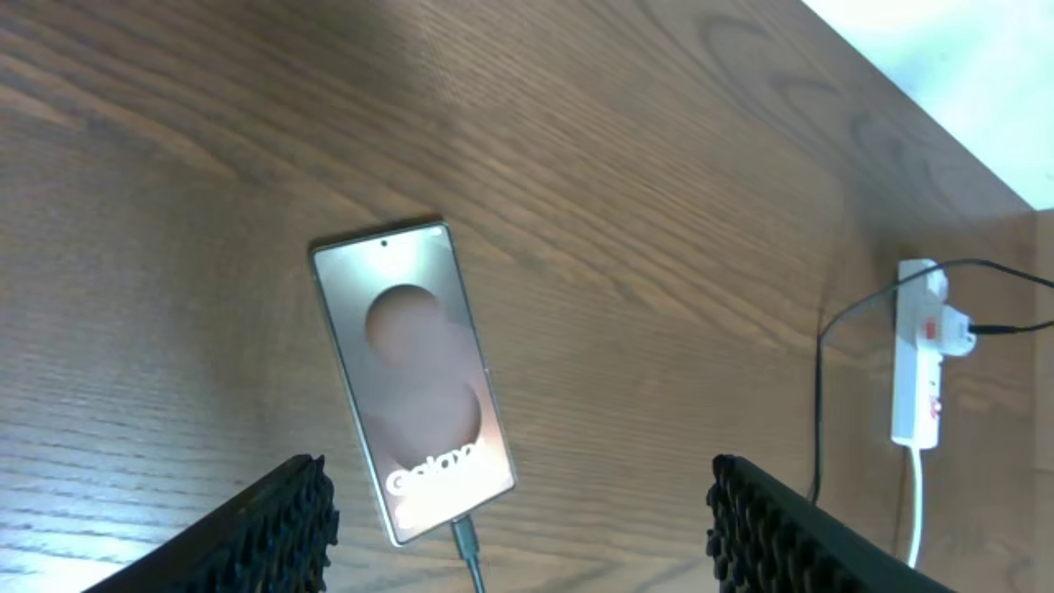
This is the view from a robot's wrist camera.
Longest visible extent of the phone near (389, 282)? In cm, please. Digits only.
15.9

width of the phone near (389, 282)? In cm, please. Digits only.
7.5

